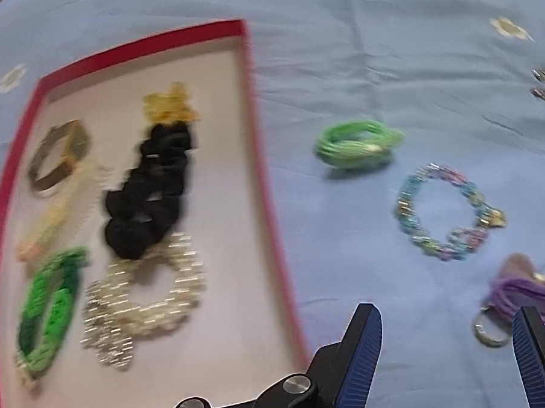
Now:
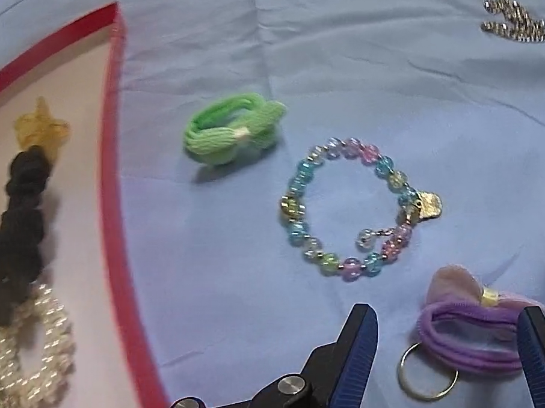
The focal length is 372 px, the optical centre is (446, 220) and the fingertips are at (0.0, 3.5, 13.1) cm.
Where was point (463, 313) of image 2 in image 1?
[524, 287]
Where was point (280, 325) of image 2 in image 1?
[395, 286]
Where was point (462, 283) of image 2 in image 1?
[524, 267]
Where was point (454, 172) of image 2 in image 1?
[515, 197]
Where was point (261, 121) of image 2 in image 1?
[387, 142]
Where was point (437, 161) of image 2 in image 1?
[504, 188]
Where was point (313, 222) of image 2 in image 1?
[419, 218]
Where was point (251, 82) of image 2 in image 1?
[364, 111]
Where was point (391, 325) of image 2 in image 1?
[469, 294]
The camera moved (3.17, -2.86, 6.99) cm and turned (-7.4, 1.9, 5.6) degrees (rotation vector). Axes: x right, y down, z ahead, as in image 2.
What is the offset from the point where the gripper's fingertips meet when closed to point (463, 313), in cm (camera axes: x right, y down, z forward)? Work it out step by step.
In image 1: (524, 287)
Lens distortion: small
Corrected for the turn = (524, 287) rotated by (7.4, -1.9, -5.6) degrees = (514, 231)
Disparity in y = 231 - 313 = -82 px
Pixels from centre = 231 - 220 = 11 px
Depth = (focal length × move down - pixels from centre × move ahead) / disparity = (372 × (-2.86) - 11 × 6.99) / (-82) = (-1063.92 - 76.89) / (-82) = -1140.81 / (-82) = 13.9 cm
Right of the camera = (x - centre x) × depth / focal length = (463 - 446) × 13.9 / 372 = 0.6 cm
Down from the camera = (y - centre y) × depth / focal length = (313 - 220) × 13.9 / 372 = 3.5 cm
From the fingertips = (right, down, depth) - fingertips = (0.6, 3.5, 13.9) - (0.0, 3.5, 13.1) = (0.6, 0.0, 0.8) cm
Would closing now pinch that exact spot? maybe
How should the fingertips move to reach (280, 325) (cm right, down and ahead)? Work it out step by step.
In image 1: (395, 286)
Lens distortion: too large to triangulate
Depth by eye ≈ 13.0 cm
Right of the camera ≈ -6.5 cm
Down from the camera ≈ 4.1 cm
From the fingertips = (right, down, depth) - fingertips = (-6.5, 4.1, 13.0) - (0.0, 3.5, 13.1) = (-6.5, 0.6, -0.1) cm
Would closing now pinch that exact spot? no
